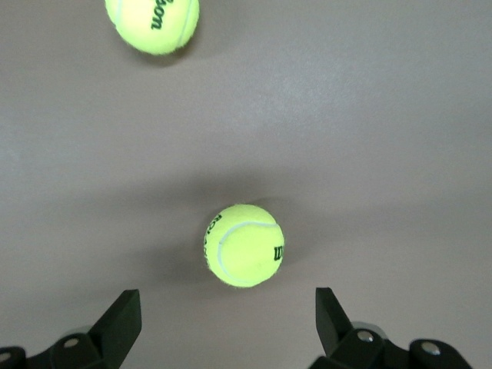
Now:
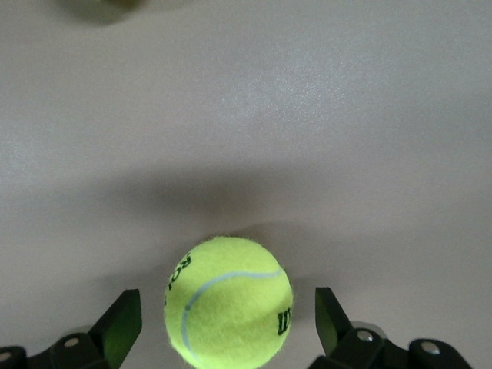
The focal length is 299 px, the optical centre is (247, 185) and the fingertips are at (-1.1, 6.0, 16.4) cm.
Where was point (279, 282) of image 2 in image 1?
[275, 229]
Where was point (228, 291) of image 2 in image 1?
[245, 232]
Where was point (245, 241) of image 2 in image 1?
[255, 206]
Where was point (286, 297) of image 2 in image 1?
[279, 239]
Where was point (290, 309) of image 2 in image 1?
[282, 247]
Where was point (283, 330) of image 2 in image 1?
[277, 258]
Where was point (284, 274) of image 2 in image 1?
[278, 226]
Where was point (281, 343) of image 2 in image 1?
[277, 266]
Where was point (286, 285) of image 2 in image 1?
[279, 232]
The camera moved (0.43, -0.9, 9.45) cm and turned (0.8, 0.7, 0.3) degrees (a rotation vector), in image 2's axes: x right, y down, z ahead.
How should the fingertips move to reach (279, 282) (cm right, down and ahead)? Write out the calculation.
In image 1: (275, 229)
Lens distortion: small
Corrected for the turn = (275, 229) rotated by (-0.8, -0.7, -0.3) degrees = (272, 233)
Shift in y = 233 - 282 = -49 px
Pixels from centre = 233 - 185 = 48 px
Depth = (focal length · move down - pixels from centre · move ahead) / shift = (299 · (-0.9) - 48 · 9.45) / (-49) = (-269.1 - 453.6) / (-49) = -722.7 / (-49) = 14.7 cm
Right of the camera = (x - centre x) · depth / focal length = (279 - 247) · 14.7 / 299 = 1.6 cm
Down from the camera = (y - centre y) · depth / focal length = (282 - 185) · 14.7 / 299 = 4.8 cm
From the fingertips = (right, down, depth) - fingertips = (1.6, 4.8, 14.7) - (-1.1, 6.0, 16.4) = (2.7, -1.2, -1.7) cm
Between the fingers? maybe
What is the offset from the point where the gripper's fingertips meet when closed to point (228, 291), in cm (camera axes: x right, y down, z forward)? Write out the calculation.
In image 1: (245, 232)
Lens distortion: small
Corrected for the turn = (245, 232) rotated by (-0.8, -0.7, -0.3) degrees = (242, 236)
Shift in y = 236 - 291 = -55 px
Pixels from centre = 236 - 185 = 51 px
Depth = (focal length · move down - pixels from centre · move ahead) / shift = (299 · (-0.9) - 51 · 9.45) / (-55) = (-269.1 - 481.95) / (-55) = -751.05 / (-55) = 13.7 cm
Right of the camera = (x - centre x) · depth / focal length = (228 - 247) · 13.7 / 299 = -0.9 cm
Down from the camera = (y - centre y) · depth / focal length = (291 - 185) · 13.7 / 299 = 4.9 cm
From the fingertips = (right, down, depth) - fingertips = (-0.9, 4.9, 13.7) - (-1.1, 6.0, 16.4) = (0.2, -1.1, -2.7) cm
Between the fingers? maybe
